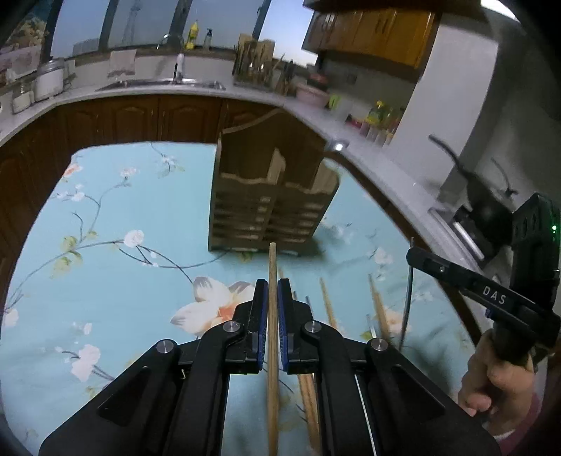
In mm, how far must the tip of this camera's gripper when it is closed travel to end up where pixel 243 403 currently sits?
139

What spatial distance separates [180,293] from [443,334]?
1.456ft

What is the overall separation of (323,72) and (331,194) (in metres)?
1.97

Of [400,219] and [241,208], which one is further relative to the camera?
[400,219]

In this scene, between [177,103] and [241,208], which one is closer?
[241,208]

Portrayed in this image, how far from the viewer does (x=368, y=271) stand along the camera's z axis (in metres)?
0.34

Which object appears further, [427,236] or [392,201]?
[392,201]

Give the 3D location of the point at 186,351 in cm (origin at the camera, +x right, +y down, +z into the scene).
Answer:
(-3.0, 4.4, 6.6)

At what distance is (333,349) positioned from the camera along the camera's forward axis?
63 mm

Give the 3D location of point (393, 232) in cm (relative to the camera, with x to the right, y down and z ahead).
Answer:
(30.2, 0.4, 46.8)

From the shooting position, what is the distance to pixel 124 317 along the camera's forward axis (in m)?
0.18

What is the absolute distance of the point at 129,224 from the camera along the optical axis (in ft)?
0.91

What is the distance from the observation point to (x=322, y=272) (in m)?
0.32

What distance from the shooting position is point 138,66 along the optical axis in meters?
1.04

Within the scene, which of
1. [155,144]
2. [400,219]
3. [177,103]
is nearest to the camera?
[155,144]

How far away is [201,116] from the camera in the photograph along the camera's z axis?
1.06 metres

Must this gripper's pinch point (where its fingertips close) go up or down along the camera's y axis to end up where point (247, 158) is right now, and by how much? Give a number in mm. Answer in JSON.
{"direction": "up", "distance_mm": 128}

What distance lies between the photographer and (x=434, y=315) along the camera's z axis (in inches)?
11.82

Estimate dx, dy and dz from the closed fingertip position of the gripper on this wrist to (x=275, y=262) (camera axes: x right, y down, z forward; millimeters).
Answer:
(4, -13, 11)

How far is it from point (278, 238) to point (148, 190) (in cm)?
24.9

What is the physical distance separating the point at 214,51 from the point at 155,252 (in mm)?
1671

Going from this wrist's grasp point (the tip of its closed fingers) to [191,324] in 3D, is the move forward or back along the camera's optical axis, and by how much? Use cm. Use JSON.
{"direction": "forward", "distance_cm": 7.7}

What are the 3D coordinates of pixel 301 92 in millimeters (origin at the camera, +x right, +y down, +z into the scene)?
(239, -1063, 1414)

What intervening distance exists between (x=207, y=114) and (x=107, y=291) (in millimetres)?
1148

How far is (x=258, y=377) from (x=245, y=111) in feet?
4.16

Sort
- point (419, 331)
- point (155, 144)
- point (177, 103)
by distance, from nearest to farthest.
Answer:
point (419, 331), point (155, 144), point (177, 103)

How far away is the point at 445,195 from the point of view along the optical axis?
2.179ft
